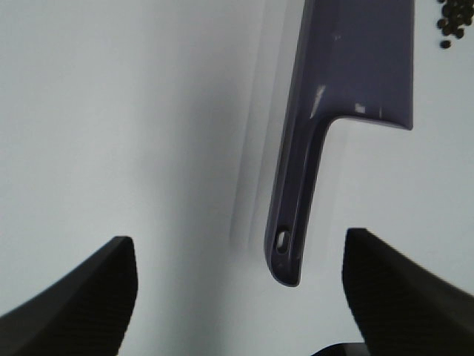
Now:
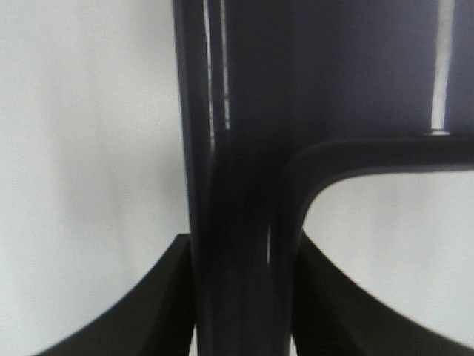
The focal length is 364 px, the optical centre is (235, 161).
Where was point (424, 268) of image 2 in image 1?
[389, 190]
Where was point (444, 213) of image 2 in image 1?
[402, 158]
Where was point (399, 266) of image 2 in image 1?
[376, 187]
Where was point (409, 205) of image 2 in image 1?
[385, 150]
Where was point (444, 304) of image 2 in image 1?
[397, 216]
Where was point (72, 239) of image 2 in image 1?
[201, 137]
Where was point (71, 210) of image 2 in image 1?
[205, 119]
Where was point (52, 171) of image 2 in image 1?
[201, 94]
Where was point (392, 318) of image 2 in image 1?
on the gripper
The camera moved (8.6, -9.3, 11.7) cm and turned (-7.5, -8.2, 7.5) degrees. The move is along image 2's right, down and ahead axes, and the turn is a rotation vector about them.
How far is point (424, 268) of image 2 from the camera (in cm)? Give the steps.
Same point in image 1: (389, 190)
Lens distortion: small
Corrected for the turn = (389, 190) rotated by (7.5, 8.2, -7.5) degrees = (455, 117)
Disparity in y = 117 - 268 = -151 px
Pixels from centre = 117 - 161 = -44 px
Depth = (focal length * move down - pixels from centre * move ahead) / disparity = (364 * (-9.3) - (-44) * 11.7) / (-151) = (-3385.2 - (-514.8)) / (-151) = -2870.4 / (-151) = 19.0 cm
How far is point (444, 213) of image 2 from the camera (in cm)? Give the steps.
Same point in image 1: (402, 158)
Lens distortion: small
Corrected for the turn = (402, 158) rotated by (7.5, 8.2, -7.5) degrees = (468, 80)
Disparity in y = 80 - 213 = -133 px
Pixels from centre = 80 - 161 = -81 px
Depth = (focal length * move down - pixels from centre * move ahead) / disparity = (364 * (-9.3) - (-81) * 11.7) / (-133) = (-3385.2 - (-947.7)) / (-133) = -2437.5 / (-133) = 18.3 cm
